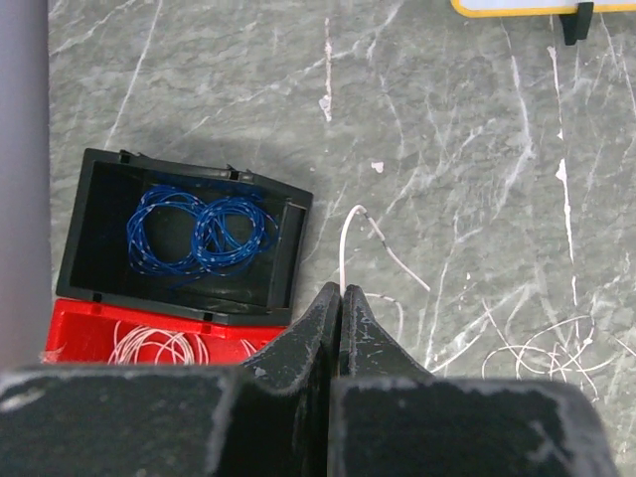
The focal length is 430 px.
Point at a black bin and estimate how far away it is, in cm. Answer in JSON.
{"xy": [247, 297], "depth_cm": 40.8}
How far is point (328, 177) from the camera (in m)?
0.416
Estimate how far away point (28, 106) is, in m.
0.424
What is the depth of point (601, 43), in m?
0.420
